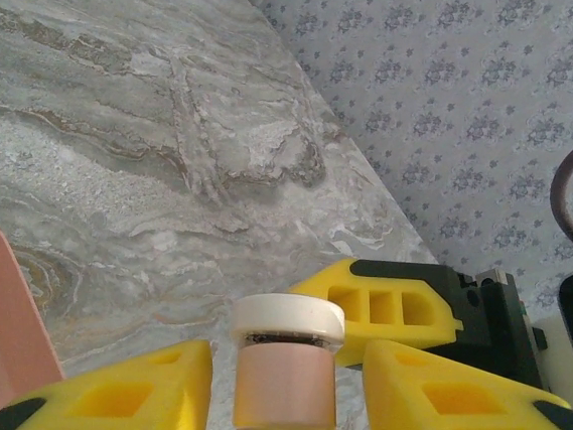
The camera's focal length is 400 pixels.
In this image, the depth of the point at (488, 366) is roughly 13.3 cm.
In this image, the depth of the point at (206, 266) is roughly 31.7 cm.
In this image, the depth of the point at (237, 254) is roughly 34.8 cm.
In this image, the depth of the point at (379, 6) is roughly 65.7 cm.
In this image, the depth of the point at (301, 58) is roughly 75.2 cm.
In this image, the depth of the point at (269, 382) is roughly 8.5 cm.
